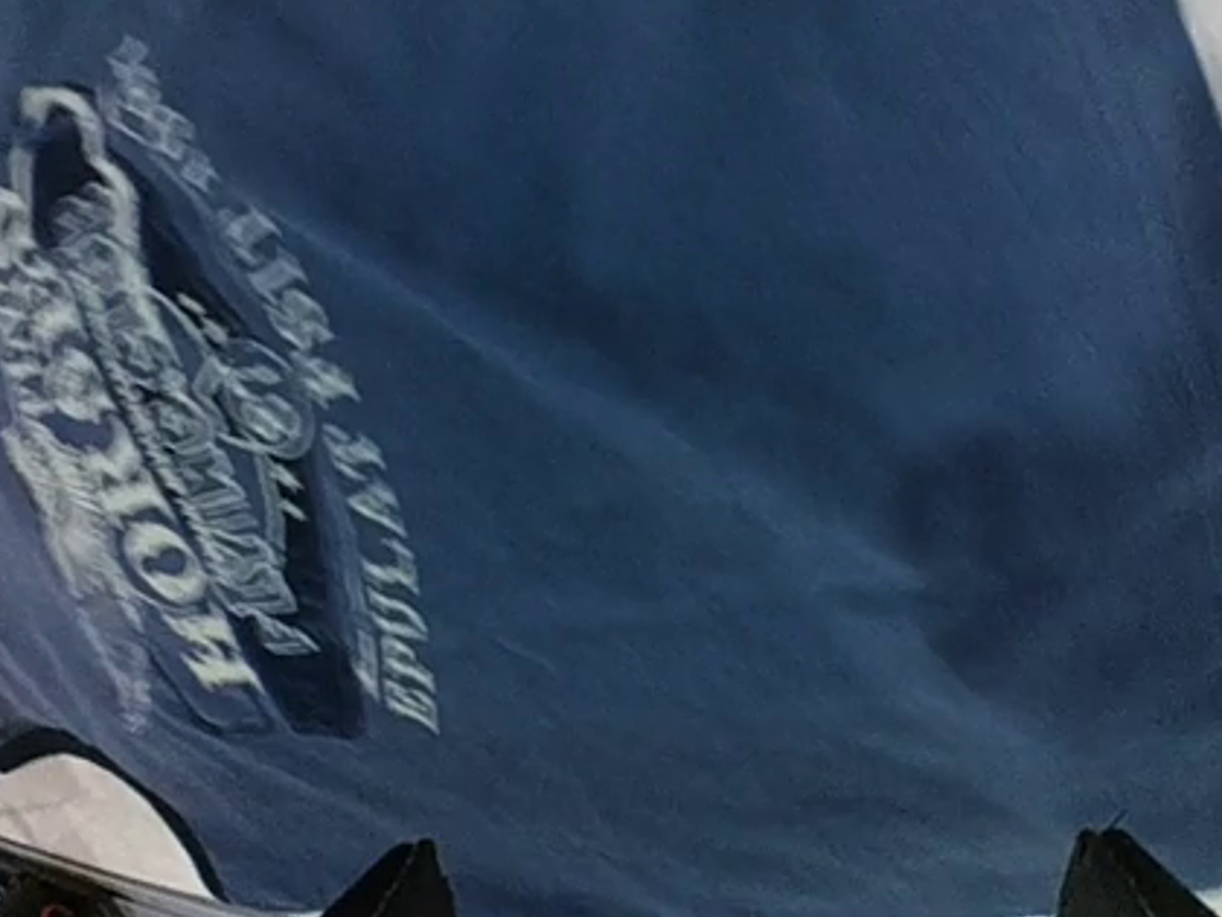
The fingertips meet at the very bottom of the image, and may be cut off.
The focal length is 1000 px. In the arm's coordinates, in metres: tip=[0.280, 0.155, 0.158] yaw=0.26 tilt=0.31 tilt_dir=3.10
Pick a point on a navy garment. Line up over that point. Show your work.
Navy garment: at (545, 315)
Where the gripper would land: (936, 407)
Offset right in the image ≈ -0.097 m
Offset up in the image ≈ 0.016 m
Image right, in the arm's axes = (cos(yaw), sin(yaw)) = (cos(0.26), sin(0.26)) = (0.966, 0.257)
Image up, in the arm's axes = (-sin(yaw), cos(yaw)) = (-0.257, 0.966)
Move = offset right · image right + offset up · image up = -0.097 · (0.966, 0.257) + 0.016 · (-0.257, 0.966) = (-0.098, -0.009) m
New position = tip + move = (0.280, 0.155) + (-0.098, -0.009) = (0.182, 0.146) m
Distance to move = √((-0.098)² + (-0.009)²) = 0.098 m
Already lined up (within 0.02 m)? 0.098 ≥ 0.02, so no
